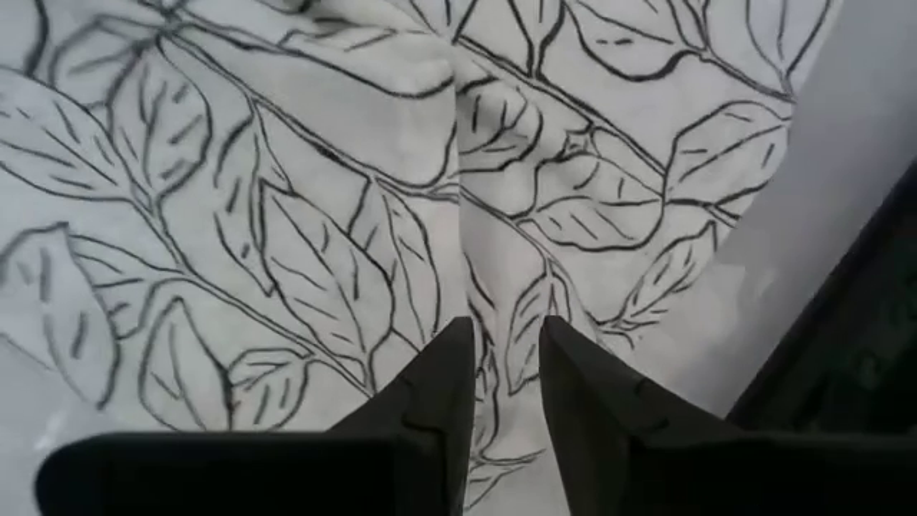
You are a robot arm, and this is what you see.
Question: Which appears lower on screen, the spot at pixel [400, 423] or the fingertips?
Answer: the spot at pixel [400, 423]

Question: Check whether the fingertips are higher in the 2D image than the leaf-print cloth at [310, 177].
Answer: no

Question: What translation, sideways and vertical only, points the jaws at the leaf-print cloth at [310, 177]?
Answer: left by 54 mm, up by 31 mm

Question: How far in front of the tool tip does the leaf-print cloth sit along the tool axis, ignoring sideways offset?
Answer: roughly 39 mm

